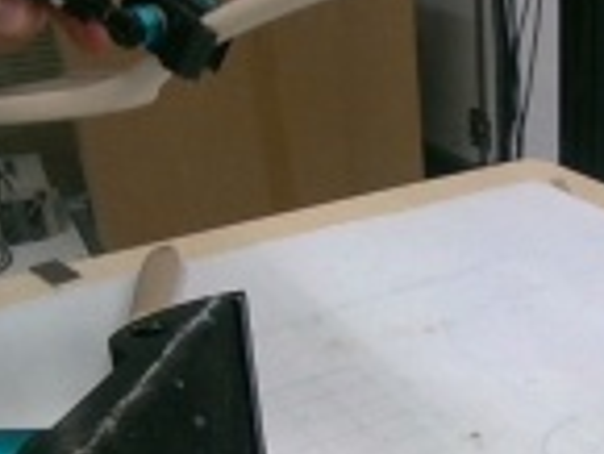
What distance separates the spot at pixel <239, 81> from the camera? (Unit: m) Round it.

2.03m.

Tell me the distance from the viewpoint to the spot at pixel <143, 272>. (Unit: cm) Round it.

63cm.

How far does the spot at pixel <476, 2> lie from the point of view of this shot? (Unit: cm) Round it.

227cm.

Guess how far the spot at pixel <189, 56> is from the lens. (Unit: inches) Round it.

15in.

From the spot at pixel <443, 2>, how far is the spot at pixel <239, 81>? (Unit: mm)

677mm.

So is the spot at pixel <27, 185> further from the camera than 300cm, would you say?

Nope.

